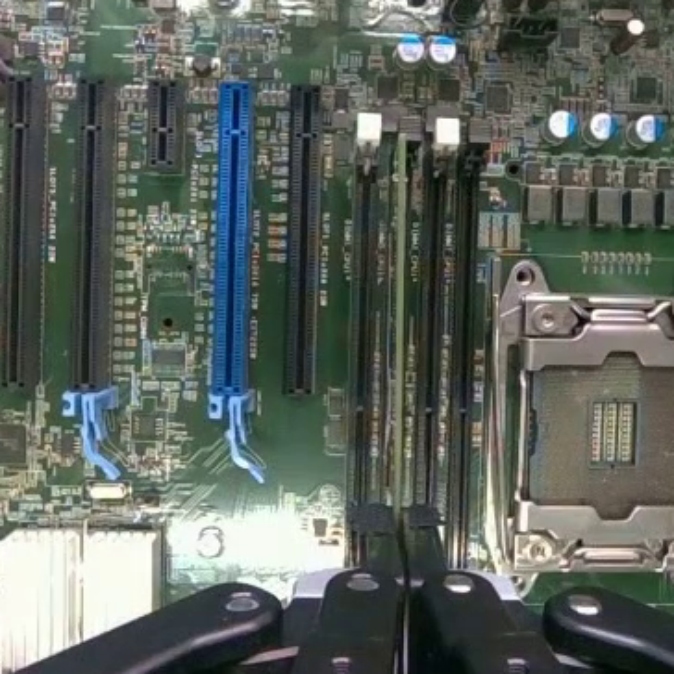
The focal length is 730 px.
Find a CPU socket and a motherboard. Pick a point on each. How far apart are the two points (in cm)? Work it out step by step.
CPU socket: pixel (615, 471), depth: about 22.3 cm
Motherboard: pixel (265, 245), depth: about 22.0 cm
Offset across the image: about 12.7 cm
Depth offset = 22.3 - 22.0 = 0.3 cm
Distance = sqrt(offset across the image^2 + depth offset^2) = sqrt(12.7^2 + 0.3^2) = 12.7 cm
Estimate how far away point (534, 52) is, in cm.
22.3
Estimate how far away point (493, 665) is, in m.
0.08
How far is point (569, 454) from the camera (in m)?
0.22
